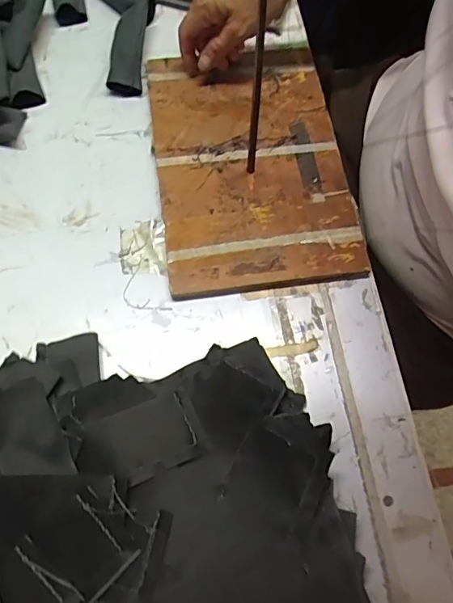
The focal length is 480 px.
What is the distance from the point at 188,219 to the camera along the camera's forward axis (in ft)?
1.430

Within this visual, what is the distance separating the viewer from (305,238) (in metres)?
0.434

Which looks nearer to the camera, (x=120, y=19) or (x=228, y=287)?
(x=228, y=287)

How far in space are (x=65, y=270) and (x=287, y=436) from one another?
240mm

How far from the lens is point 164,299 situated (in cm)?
42.1

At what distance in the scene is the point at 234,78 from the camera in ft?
1.648

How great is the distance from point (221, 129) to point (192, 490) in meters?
0.339

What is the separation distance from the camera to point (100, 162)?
0.474 m

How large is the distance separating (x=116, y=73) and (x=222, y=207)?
17.8 centimetres

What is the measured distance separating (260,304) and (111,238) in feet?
0.491

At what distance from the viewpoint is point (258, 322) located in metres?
0.414

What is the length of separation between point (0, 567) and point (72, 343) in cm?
16.5

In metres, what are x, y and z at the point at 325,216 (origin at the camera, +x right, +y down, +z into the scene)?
(0.092, -0.079, 0.442)

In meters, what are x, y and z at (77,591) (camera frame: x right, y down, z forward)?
(-0.088, 0.170, 0.281)

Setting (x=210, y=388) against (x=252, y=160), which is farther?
(x=252, y=160)

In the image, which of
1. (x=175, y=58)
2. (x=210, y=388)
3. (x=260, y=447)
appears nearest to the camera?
(x=260, y=447)

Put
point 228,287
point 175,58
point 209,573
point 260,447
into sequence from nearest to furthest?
point 209,573, point 260,447, point 228,287, point 175,58

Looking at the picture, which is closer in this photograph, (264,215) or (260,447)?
(260,447)

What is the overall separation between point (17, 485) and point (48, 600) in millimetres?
72

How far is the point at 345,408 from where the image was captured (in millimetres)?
390

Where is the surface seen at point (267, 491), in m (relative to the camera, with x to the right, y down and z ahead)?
(0.027, 0.125, 0.315)

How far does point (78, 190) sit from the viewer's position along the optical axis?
0.455 meters

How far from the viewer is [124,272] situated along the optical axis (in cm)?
42.8
